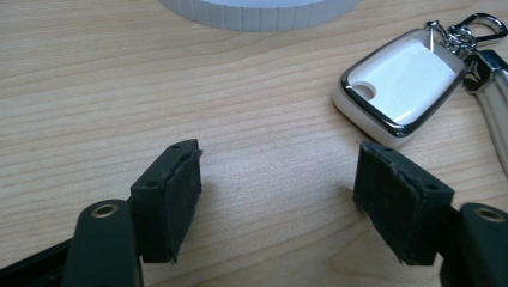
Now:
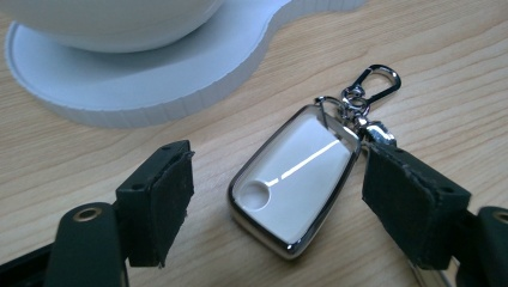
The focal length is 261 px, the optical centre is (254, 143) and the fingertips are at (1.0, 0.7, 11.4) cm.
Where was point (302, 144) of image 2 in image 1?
[406, 61]
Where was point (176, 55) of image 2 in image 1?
out of view
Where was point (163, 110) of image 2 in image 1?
[276, 16]
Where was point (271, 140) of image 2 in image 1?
[377, 52]
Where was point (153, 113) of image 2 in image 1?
[267, 17]
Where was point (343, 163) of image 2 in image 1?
[448, 80]
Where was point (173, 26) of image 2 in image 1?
out of view
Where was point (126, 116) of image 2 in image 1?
[243, 15]
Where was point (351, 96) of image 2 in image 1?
[457, 34]
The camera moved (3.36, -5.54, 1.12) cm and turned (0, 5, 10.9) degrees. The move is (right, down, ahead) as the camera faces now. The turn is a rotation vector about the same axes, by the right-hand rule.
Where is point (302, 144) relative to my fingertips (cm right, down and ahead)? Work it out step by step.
Match in image 1: (406, 61)
Lens distortion: small
Corrected for the turn = (406, 61) rotated by (0, -5, -10.9) degrees = (360, 40)
Shift in y = 40 - 144 = -104 px
Pixels from centre = 40 - 143 = -103 px
Depth = (focal length * move down - pixels from centre * move ahead) / shift = (261 * (-5.54) - (-103) * 1.12) / (-104) = (-1445.94 - (-115.36)) / (-104) = -1330.58 / (-104) = 12.8 cm
Right of the camera = (x - centre x) * depth / focal length = (302 - 254) * 12.8 / 261 = 2.4 cm
Down from the camera = (y - centre y) * depth / focal length = (144 - 143) * 12.8 / 261 = 0.0 cm
Offset = (right, down, depth) - fingertips = (2.4, 0.0, 12.8) - (1.0, 0.7, 11.4) = (1.4, -0.7, 1.4) cm
Between the fingers? no
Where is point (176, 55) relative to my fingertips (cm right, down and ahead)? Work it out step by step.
Match in image 1: out of view, so can't triangulate
Depth ~ 15.4 cm
Right of the camera = (x - centre x) * depth / focal length = (176 - 254) * 15.4 / 261 = -4.6 cm
Down from the camera = (y - centre y) * depth / focal length = (55 - 143) * 15.4 / 261 = -5.2 cm
Offset = (right, down, depth) - fingertips = (-4.6, -5.2, 15.4) - (1.0, 0.7, 11.4) = (-5.6, -5.9, 4.0) cm
Between the fingers? no
